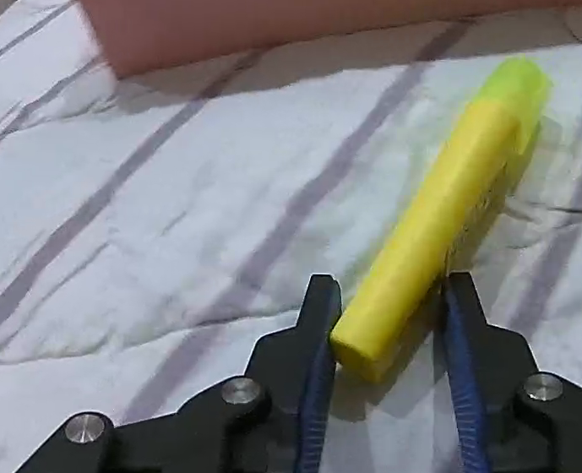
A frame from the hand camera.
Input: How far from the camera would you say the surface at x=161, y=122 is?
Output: 6.8 inches
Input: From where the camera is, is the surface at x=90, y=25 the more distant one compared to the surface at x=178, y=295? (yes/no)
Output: yes
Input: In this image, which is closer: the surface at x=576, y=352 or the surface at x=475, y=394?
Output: the surface at x=475, y=394
